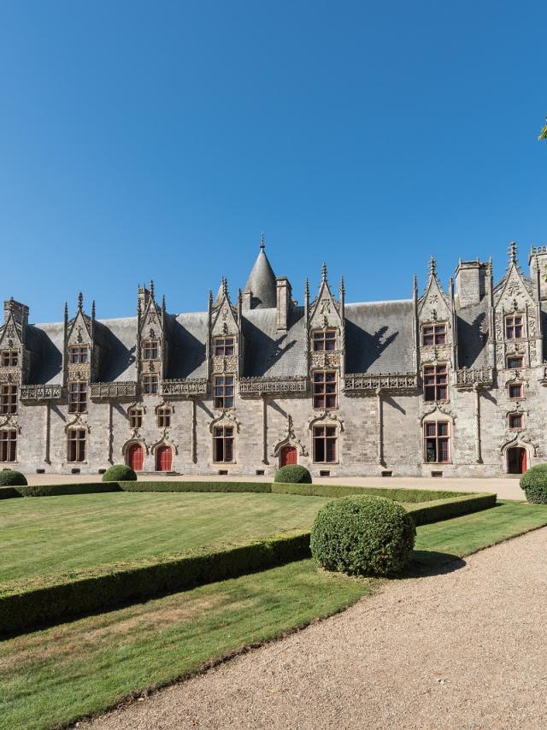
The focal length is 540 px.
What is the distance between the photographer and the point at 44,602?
25.7 ft

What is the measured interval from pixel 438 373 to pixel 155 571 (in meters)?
29.1

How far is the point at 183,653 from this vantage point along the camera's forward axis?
267 inches

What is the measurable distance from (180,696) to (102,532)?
9922 mm

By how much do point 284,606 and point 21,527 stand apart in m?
10.7

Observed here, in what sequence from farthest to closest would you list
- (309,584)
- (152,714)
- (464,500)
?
(464,500)
(309,584)
(152,714)

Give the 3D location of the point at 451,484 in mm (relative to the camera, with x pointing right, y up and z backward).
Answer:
(9548, -6388, -28984)

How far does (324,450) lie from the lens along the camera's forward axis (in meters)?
36.2

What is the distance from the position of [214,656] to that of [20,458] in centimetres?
3924

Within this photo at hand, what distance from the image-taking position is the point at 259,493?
2698cm

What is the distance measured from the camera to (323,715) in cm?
544

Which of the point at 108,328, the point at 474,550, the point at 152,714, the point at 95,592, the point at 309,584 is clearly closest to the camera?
the point at 152,714

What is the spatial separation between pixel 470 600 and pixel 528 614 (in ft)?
3.14

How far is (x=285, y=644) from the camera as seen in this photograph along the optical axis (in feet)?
23.7

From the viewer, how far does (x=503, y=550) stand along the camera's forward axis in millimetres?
12750

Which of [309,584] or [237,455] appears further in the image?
[237,455]

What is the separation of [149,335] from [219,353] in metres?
5.57

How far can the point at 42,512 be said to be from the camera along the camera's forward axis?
2002 centimetres

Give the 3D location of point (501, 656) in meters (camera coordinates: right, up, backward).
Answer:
(2.89, -3.70, -6.86)

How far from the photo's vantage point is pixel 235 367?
126 ft

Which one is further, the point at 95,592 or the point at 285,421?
the point at 285,421

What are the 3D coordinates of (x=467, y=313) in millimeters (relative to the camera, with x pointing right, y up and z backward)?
(13330, 3561, -37250)

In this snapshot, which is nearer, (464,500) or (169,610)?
(169,610)
